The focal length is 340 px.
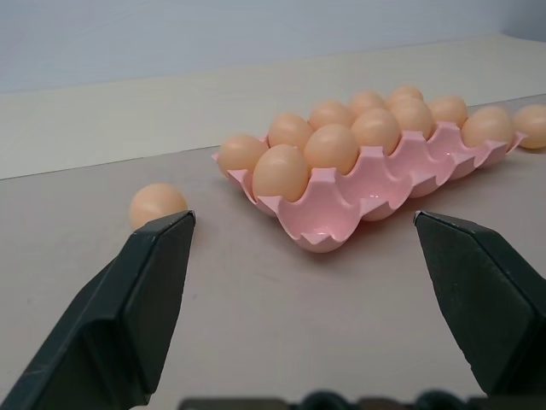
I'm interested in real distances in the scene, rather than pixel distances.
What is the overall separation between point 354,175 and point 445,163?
6.7 cm

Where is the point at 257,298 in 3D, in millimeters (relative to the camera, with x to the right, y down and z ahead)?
(-8, 51, 185)

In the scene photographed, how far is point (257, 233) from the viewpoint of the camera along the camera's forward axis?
234mm

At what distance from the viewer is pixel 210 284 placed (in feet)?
0.643

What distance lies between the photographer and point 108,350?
0.198 feet

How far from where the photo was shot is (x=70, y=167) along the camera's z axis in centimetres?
33.3

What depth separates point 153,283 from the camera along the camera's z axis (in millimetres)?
71

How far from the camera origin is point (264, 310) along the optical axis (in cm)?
17.8

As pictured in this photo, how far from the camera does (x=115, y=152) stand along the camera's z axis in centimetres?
35.8

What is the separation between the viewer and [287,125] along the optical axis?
0.278m

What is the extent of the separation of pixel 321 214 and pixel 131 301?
6.72 inches

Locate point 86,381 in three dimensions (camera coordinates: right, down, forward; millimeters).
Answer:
(-32, 30, 57)

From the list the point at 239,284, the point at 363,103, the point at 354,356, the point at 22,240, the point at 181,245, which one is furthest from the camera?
the point at 363,103

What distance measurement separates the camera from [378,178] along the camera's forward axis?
24.0 centimetres

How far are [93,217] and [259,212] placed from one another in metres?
0.130

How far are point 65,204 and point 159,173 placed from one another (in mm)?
82

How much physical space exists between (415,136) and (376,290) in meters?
0.139

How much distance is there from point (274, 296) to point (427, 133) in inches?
7.66

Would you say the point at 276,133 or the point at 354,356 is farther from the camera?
the point at 276,133

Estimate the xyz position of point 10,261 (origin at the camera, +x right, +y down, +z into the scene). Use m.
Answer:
(-0.173, 0.037, 0.219)

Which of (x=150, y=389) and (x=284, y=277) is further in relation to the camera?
(x=284, y=277)

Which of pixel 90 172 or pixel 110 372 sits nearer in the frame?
pixel 110 372

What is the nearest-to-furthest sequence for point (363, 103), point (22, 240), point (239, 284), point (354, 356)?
point (354, 356)
point (239, 284)
point (22, 240)
point (363, 103)
